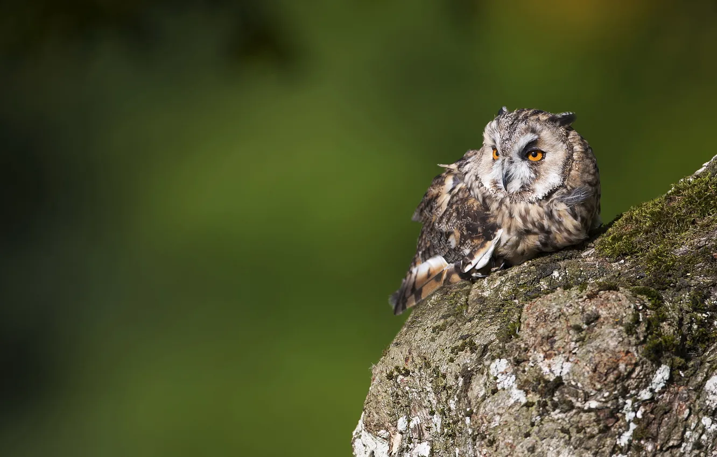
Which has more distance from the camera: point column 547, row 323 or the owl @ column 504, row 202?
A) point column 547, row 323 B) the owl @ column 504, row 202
B) the owl @ column 504, row 202
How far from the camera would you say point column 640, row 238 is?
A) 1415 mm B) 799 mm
B) 799 mm
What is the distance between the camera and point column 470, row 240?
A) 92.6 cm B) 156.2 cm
A) 92.6 cm
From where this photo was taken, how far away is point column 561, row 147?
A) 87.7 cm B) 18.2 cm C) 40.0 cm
A) 87.7 cm
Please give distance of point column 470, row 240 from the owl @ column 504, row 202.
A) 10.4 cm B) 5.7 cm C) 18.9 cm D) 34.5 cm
B) 5.7 cm
